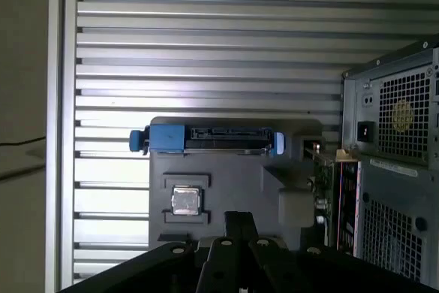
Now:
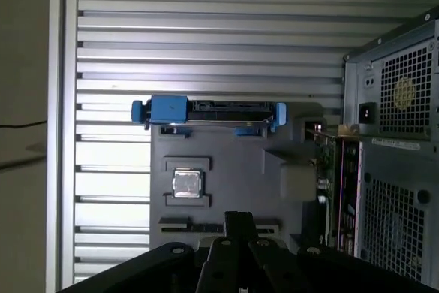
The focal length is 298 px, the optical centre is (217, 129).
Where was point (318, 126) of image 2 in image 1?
[317, 145]
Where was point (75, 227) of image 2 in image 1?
[74, 243]
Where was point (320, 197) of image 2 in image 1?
[319, 218]
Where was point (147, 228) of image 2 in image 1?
[146, 244]
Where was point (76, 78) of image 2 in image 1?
[75, 95]
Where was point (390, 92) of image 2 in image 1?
[388, 113]
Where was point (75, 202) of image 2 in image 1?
[74, 218]
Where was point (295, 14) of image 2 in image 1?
[294, 31]
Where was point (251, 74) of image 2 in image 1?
[250, 91]
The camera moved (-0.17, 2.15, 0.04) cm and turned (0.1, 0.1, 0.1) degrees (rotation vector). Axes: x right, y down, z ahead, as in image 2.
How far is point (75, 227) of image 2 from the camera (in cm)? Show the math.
Same point in image 1: (74, 243)
Lens distortion: small
Corrected for the turn = (74, 243) rotated by (-0.1, -0.1, -0.1) degrees = (73, 244)
Parallax in y = 244 - 227 = 17 px
Pixels from centre = 244 - 129 = 115 px
Depth = (focal length * move down - pixels from centre * move ahead) / parallax = (298 * 2.15 - 115 * 0.04) / 17 = (640.7 - 4.6) / 17 = 636.1 / 17 = 37.4 cm
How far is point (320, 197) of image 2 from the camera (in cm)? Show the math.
Same point in image 1: (319, 218)
Lens distortion: small
Corrected for the turn = (319, 218) rotated by (-0.1, -0.1, -0.1) degrees = (319, 218)
Parallax in y = 218 - 197 = 21 px
Pixels from centre = 218 - 129 = 89 px
Depth = (focal length * move down - pixels from centre * move ahead) / parallax = (298 * 2.15 - 89 * 0.04) / 21 = (640.7 - 3.56) / 21 = 637.14 / 21 = 30.3 cm
